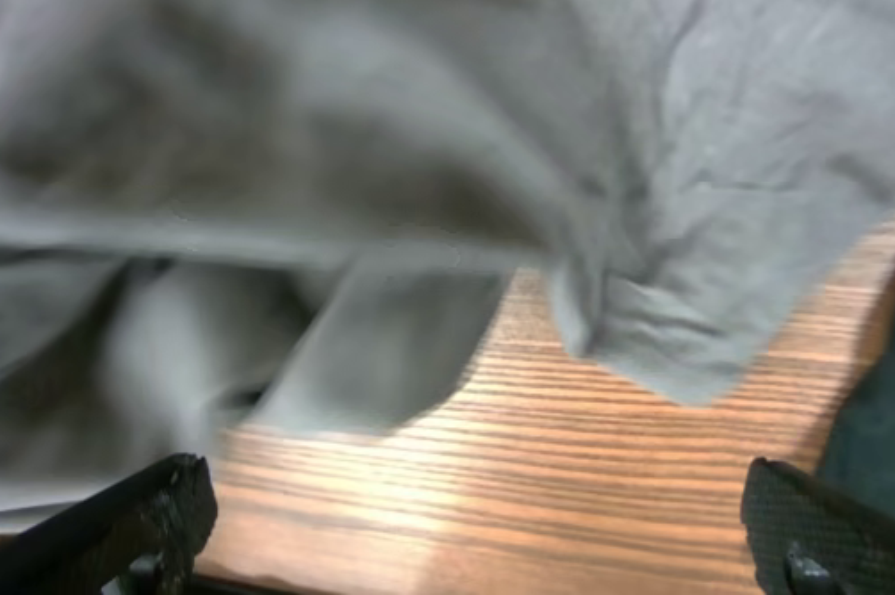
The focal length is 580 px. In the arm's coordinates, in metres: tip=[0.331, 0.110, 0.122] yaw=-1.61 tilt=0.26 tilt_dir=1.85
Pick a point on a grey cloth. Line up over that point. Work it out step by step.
Grey cloth: pixel (223, 123)
Where the gripper would land: (569, 194)
Offset right in the picture ≈ -0.133 m
Offset up in the picture ≈ 0.019 m
Picture right, in the arm's axes = (cos(yaw), sin(yaw)) = (cos(-1.61), sin(-1.61)) = (-0.039, -0.999)
Picture up, in the arm's axes = (-sin(yaw), cos(yaw)) = (0.999, -0.039)
Move = offset right × picture right + offset up × picture up = -0.133 × (-0.039, -0.999) + 0.019 × (0.999, -0.039) = (0.024, 0.132) m
New position = tip + move = (0.331, 0.110) + (0.024, 0.132) = (0.355, 0.242) m
Length of the move = √(0.024² + 0.132²) = 0.134 m
Already lined up (within 0.02 m)? 0.134 ≥ 0.02, so no
